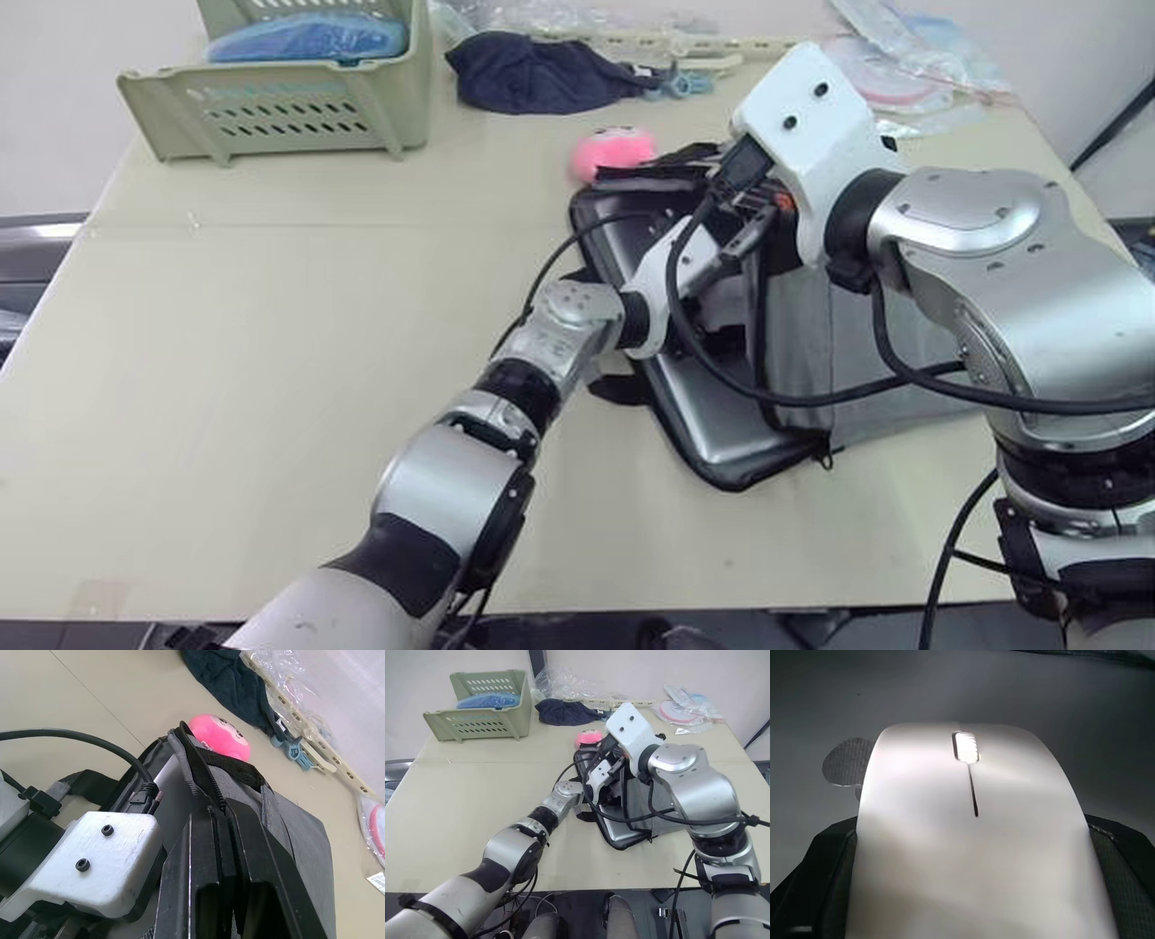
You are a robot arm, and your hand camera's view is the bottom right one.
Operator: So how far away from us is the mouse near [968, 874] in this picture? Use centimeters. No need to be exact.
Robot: approx. 7 cm
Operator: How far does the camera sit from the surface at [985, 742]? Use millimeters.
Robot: approx. 101 mm
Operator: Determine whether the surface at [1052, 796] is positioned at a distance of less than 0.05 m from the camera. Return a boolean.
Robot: false
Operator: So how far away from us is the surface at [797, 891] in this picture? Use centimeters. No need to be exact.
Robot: approx. 6 cm
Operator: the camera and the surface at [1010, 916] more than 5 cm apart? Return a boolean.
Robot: true
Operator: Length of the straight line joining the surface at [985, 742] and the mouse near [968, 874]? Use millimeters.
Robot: approx. 43 mm
